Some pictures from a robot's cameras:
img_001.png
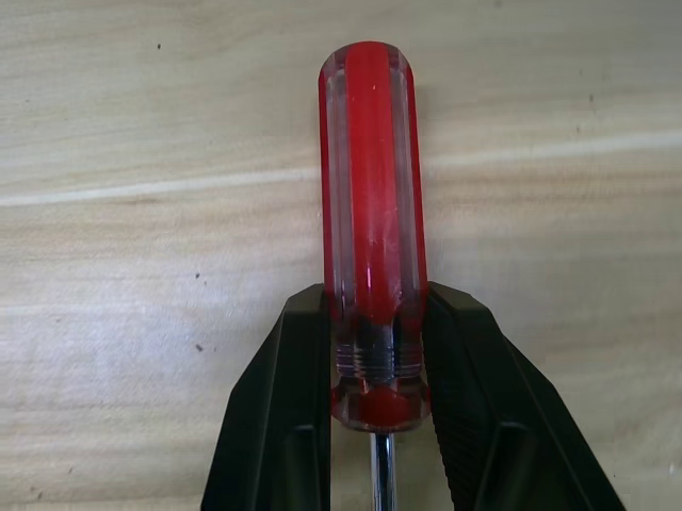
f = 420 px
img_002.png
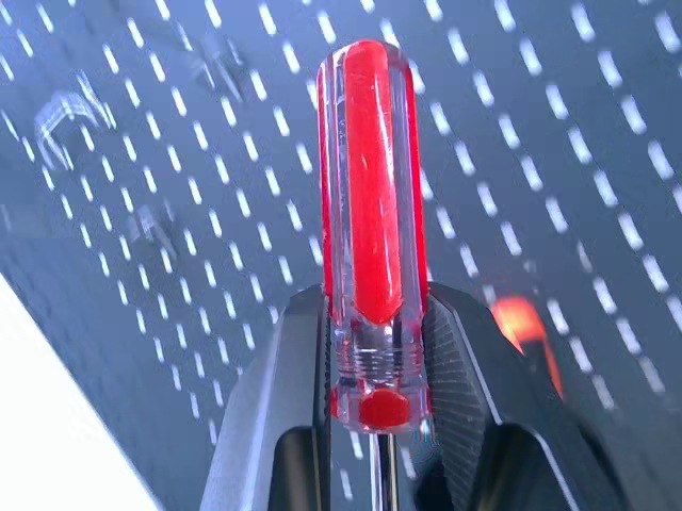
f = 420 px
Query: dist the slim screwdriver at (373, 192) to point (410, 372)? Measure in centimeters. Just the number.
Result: 3.9
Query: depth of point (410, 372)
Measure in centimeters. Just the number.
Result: 8.8
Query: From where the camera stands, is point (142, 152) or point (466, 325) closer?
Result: point (466, 325)
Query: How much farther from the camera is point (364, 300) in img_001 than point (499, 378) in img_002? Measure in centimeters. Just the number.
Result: 2.5
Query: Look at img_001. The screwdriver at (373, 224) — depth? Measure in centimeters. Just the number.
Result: 9.1
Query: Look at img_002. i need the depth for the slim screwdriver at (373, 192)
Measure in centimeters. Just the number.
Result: 8.9
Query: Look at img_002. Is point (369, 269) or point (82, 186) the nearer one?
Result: point (369, 269)
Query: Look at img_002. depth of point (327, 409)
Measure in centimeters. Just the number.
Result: 6.7
